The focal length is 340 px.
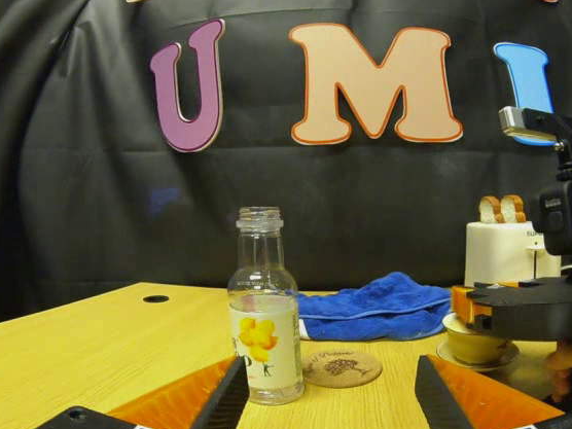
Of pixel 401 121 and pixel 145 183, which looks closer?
pixel 401 121

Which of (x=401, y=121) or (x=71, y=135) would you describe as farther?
(x=71, y=135)

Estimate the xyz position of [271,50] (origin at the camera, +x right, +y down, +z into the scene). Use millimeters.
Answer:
(-44, -397, 628)

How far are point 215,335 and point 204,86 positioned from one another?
1.643 ft

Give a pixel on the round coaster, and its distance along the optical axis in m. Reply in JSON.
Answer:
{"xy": [342, 367], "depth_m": 0.319}

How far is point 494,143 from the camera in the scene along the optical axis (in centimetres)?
57.0

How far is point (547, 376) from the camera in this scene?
213mm

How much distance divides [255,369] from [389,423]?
125mm

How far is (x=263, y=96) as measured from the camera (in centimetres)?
63.9

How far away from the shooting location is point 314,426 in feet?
0.718

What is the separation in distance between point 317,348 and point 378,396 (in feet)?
0.463

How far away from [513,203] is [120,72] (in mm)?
960

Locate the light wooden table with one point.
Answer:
(14, 357)

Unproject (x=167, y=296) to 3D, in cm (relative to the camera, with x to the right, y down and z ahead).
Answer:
(-25.8, 19.5, 65.1)

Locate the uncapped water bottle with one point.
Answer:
(264, 311)

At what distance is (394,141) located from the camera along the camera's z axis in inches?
23.61

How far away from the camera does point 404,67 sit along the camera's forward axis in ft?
1.887

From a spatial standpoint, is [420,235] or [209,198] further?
[209,198]

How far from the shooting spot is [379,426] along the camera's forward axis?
208 millimetres

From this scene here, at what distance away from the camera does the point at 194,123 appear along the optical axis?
642mm
